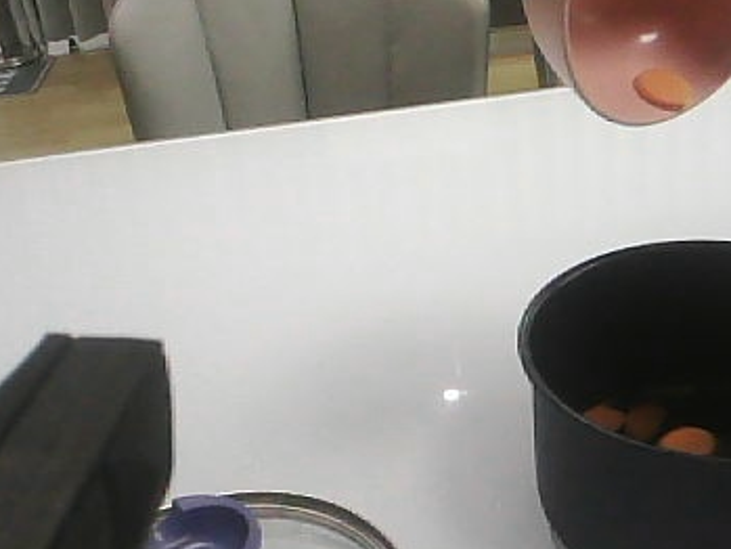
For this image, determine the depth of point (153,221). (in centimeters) 80.1
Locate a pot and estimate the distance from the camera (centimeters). (652,516), 38.9 centimetres
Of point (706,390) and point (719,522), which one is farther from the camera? point (706,390)
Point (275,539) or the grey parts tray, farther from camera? Not visible.
